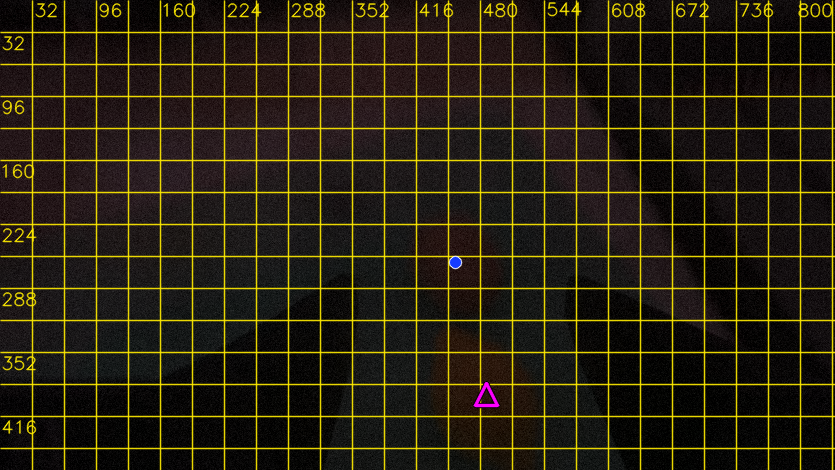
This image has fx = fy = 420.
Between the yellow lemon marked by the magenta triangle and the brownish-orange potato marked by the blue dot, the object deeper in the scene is the brownish-orange potato.
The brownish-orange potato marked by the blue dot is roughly 0.05 metres across.
